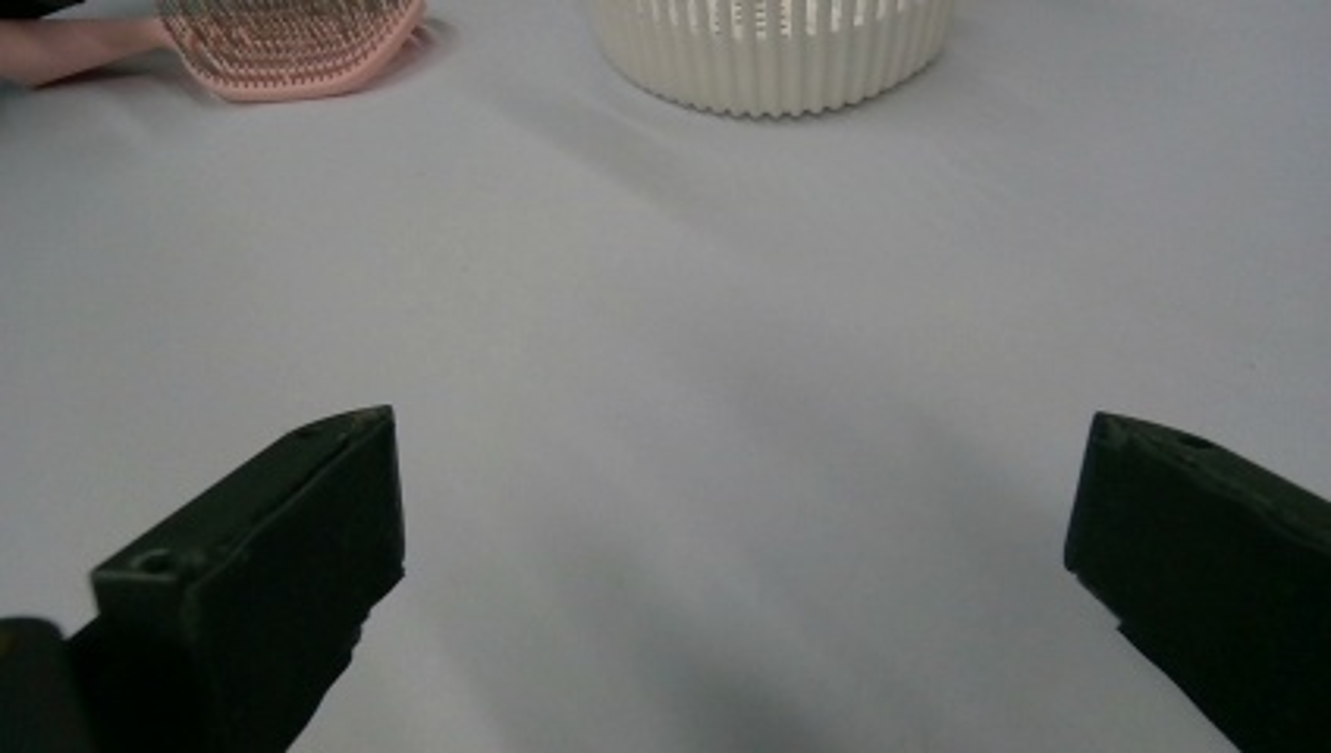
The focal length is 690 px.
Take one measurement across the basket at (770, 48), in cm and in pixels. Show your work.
Real size ≈ 12.2 cm
Edges: (607, 59), (933, 59)
Apparent size = 933 − 607 = 326 px
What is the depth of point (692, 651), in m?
0.139
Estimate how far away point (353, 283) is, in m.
0.225
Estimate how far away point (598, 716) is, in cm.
13.4
